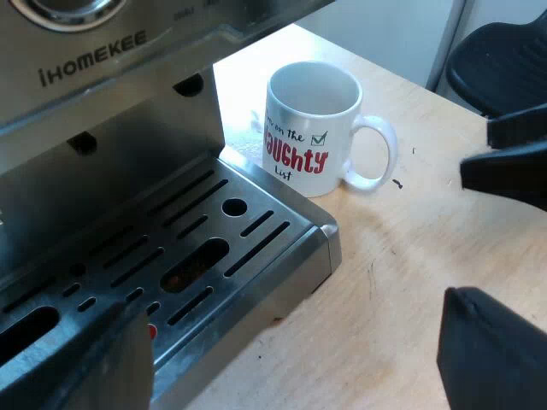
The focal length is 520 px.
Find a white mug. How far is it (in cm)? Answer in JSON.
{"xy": [312, 127], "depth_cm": 41.1}
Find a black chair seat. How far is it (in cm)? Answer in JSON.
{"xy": [500, 47], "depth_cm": 104.7}
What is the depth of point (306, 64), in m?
0.46
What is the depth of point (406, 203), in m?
0.48
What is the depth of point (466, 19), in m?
1.20
